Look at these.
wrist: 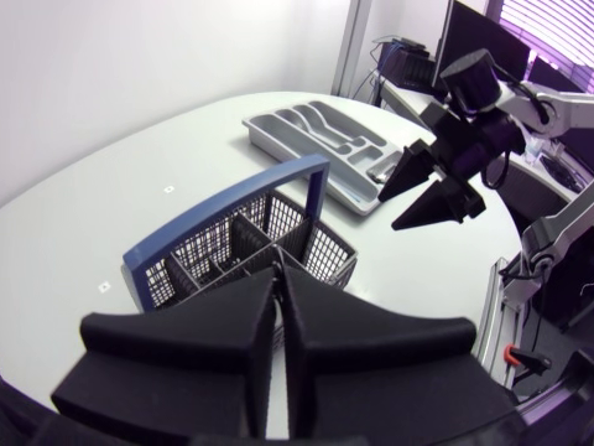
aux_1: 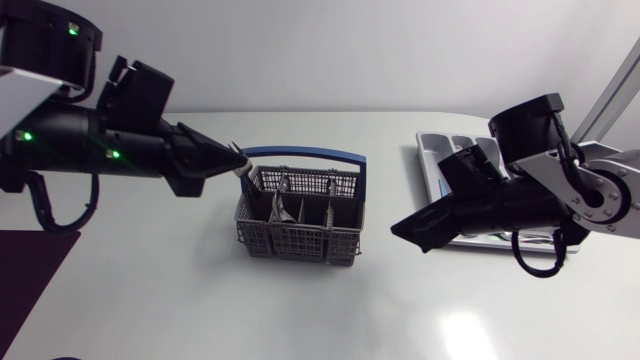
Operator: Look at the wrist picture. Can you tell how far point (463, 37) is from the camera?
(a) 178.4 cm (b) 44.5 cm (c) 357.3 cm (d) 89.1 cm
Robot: (d) 89.1 cm
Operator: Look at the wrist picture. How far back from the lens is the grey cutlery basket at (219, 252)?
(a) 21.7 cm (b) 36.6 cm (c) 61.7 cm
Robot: (b) 36.6 cm
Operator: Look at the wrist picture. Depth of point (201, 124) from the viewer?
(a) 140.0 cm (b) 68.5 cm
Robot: (b) 68.5 cm
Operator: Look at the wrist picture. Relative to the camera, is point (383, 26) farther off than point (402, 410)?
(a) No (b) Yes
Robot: (b) Yes
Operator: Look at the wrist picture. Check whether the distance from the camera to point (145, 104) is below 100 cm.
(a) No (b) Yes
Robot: (b) Yes
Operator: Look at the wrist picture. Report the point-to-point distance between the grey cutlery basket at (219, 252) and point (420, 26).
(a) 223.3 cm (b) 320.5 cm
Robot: (a) 223.3 cm
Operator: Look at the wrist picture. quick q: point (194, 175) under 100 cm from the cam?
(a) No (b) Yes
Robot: (b) Yes
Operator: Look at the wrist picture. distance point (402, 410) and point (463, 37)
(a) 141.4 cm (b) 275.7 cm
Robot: (a) 141.4 cm
